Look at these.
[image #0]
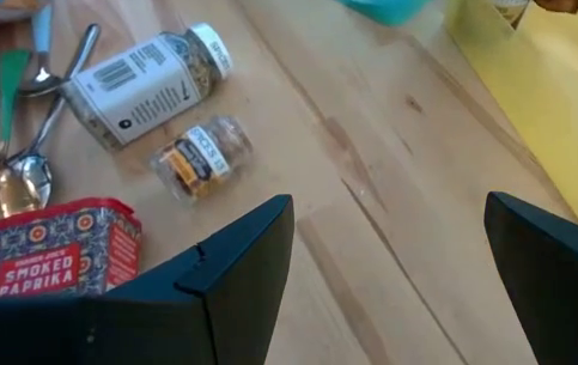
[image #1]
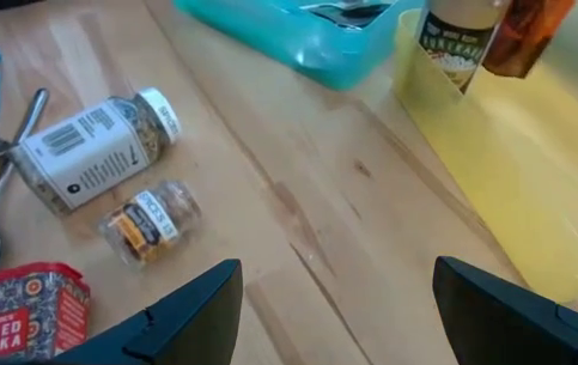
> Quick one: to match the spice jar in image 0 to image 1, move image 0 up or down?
down
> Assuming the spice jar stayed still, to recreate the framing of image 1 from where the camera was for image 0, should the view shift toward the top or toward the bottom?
toward the top
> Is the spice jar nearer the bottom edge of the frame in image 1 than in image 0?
yes
